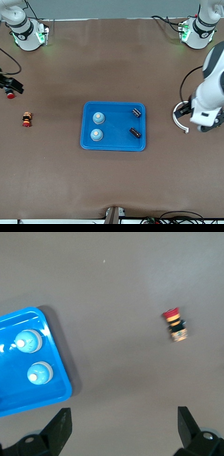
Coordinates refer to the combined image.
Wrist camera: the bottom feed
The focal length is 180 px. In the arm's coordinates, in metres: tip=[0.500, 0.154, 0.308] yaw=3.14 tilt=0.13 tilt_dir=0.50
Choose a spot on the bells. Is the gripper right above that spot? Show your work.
Bells: at (28, 341)
Going straight down, the gripper lands at: (145, 345)
Gap right in the image ≈ -0.296 m
Gap up in the image ≈ 0.019 m
Image right, in the arm's axes = (cos(yaw), sin(yaw)) = (cos(3.14), sin(3.14)) = (-1.000, 0.002)
Image up, in the arm's axes = (-sin(yaw), cos(yaw)) = (-0.002, -1.000)
Move = gap right · image right + gap up · image up = -0.296 · (-1.000, 0.002) + 0.019 · (-0.002, -1.000) = (0.296, -0.020) m
Goal = tip + move = (0.500, 0.154) + (0.296, -0.020) = (0.796, 0.134) m
Length of the move = √(0.296² + (-0.020)²) = 0.297 m
Lined up (within 0.02 m)? 0.297 ≥ 0.02, so no
